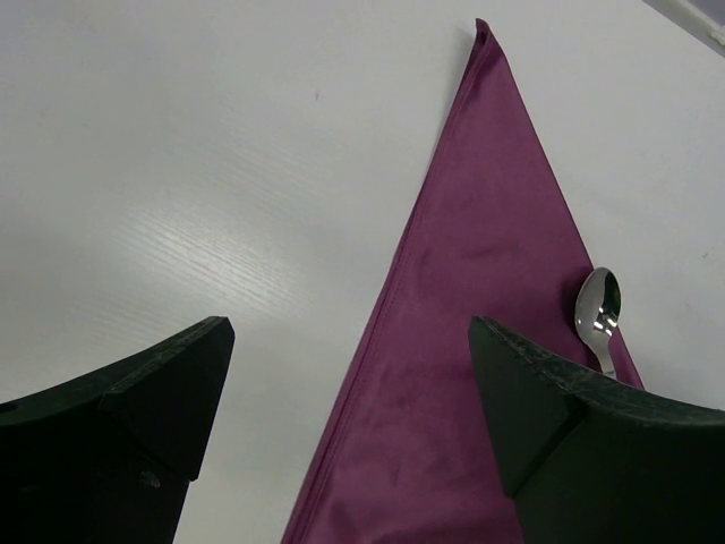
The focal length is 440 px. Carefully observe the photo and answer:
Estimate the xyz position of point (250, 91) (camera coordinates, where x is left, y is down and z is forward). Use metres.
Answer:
(0.083, -0.134, 0.317)

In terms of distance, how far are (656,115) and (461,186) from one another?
8.26 inches

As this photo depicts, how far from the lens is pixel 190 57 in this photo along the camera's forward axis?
12.18 inches

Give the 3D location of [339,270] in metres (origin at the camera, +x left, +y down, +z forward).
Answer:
(0.019, -0.006, 0.319)

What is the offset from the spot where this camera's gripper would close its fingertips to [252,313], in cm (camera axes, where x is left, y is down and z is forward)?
(7.2, 0.8, 15.3)

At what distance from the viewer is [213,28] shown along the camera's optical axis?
1.033ft

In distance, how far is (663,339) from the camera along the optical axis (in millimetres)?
376

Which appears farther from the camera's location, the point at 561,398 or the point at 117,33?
the point at 117,33

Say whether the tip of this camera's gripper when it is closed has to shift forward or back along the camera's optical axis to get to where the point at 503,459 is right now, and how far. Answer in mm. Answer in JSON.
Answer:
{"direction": "back", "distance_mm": 33}

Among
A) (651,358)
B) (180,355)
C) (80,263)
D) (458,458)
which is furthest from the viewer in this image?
(651,358)

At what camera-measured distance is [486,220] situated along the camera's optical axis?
1.140 ft

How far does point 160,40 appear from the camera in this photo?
0.306m

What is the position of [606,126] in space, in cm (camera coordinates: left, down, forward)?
(-21.0, -13.2, 38.3)

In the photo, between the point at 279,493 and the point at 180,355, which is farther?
the point at 279,493

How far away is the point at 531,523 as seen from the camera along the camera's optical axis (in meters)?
0.097

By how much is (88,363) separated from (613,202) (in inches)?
16.43

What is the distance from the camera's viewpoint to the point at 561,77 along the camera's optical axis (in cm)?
37.7

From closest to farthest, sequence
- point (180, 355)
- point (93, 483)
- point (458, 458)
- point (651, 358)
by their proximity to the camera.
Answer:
point (93, 483)
point (180, 355)
point (458, 458)
point (651, 358)

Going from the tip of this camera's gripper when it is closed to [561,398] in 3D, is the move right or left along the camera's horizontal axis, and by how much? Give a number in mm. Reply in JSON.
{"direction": "right", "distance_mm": 42}

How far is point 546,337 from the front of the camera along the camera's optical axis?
1.152 ft

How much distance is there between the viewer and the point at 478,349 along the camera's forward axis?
5.55 inches

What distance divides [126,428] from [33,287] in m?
0.249

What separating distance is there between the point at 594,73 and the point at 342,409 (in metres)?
0.356

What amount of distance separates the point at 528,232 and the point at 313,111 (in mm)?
192

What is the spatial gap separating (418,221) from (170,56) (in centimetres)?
21.1

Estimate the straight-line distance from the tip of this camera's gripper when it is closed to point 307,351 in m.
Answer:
0.166
